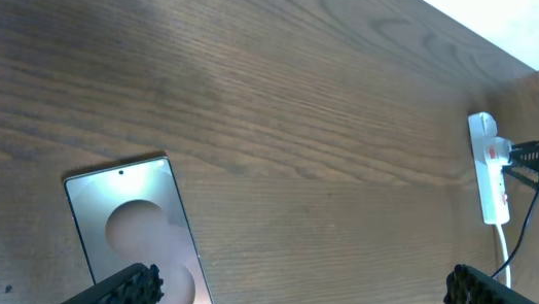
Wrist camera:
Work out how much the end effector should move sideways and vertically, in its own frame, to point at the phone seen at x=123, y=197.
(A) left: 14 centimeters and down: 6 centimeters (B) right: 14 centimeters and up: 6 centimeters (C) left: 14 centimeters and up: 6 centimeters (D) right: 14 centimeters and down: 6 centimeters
A
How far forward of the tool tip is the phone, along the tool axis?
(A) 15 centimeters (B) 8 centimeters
A
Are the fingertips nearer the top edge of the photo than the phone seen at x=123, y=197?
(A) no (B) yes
A
